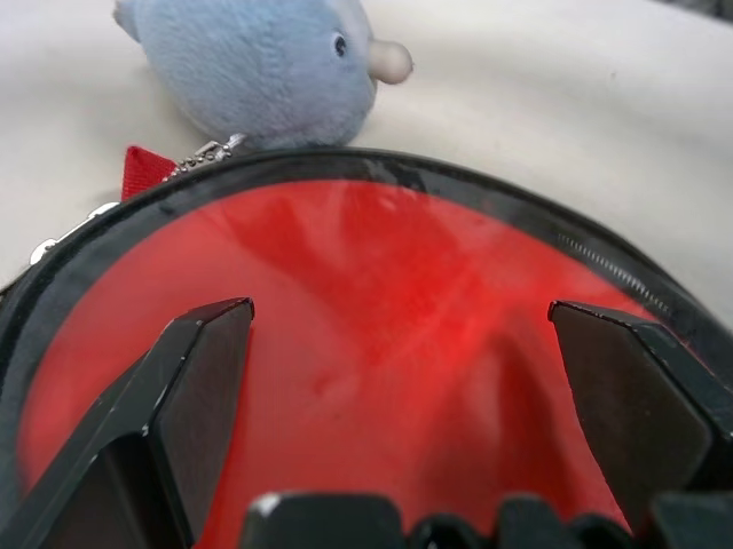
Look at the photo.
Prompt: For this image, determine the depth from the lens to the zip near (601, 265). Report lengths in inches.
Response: 5.4 inches

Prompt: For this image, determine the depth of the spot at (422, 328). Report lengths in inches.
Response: 4.7 inches

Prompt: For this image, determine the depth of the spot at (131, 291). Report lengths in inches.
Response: 4.6 inches

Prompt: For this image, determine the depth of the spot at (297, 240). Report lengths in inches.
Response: 5.3 inches

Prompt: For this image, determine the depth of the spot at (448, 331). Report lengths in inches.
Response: 4.7 inches

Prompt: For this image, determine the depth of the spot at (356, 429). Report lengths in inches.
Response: 3.9 inches

